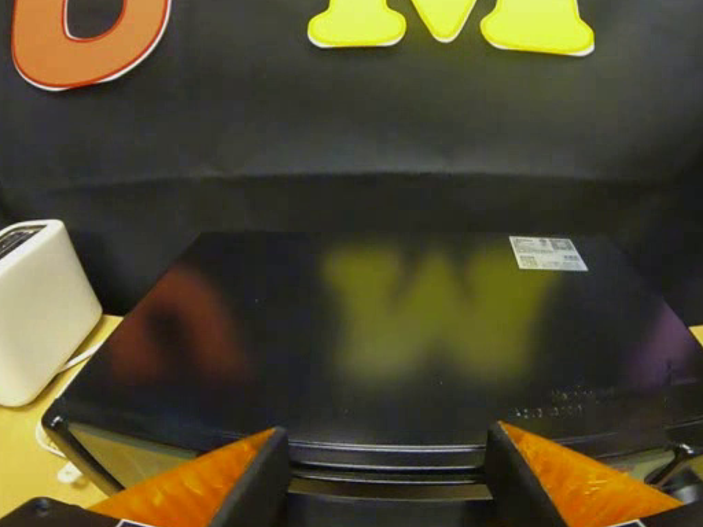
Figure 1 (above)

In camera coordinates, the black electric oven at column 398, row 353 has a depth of 19.1 centimeters.
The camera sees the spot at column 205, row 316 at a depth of 22.3 centimeters.
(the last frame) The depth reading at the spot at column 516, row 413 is 15.2 centimeters.
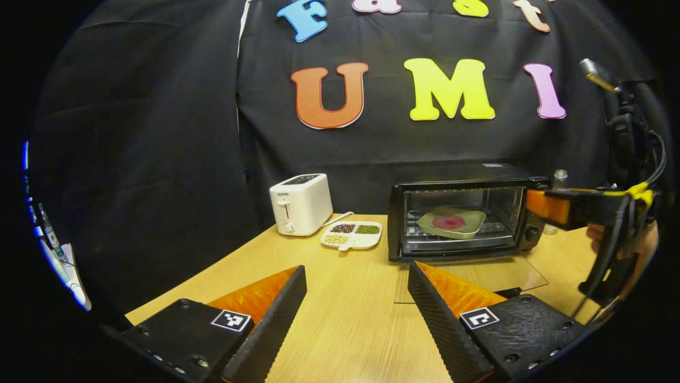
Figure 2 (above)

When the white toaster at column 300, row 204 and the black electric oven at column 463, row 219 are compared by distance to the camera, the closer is the black electric oven.
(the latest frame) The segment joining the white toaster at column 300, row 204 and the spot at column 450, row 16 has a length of 107.1 centimeters.
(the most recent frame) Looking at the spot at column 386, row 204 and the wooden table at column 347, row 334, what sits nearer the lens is the wooden table at column 347, row 334.
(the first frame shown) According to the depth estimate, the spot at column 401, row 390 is 17.0 centimeters from the camera.
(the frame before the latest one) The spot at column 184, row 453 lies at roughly 14.6 centimeters from the camera.
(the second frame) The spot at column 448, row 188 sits 36.4 centimeters from the camera.
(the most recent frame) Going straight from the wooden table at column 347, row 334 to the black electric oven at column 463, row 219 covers 39.4 centimeters.
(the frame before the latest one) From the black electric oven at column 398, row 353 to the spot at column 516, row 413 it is 6.1 centimeters.
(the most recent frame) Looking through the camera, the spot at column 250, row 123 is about 84.1 centimeters away.
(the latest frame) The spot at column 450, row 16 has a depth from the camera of 55.9 centimeters.
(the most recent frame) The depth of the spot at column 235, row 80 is 75.6 centimeters.
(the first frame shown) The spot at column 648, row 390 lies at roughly 14.9 centimeters from the camera.
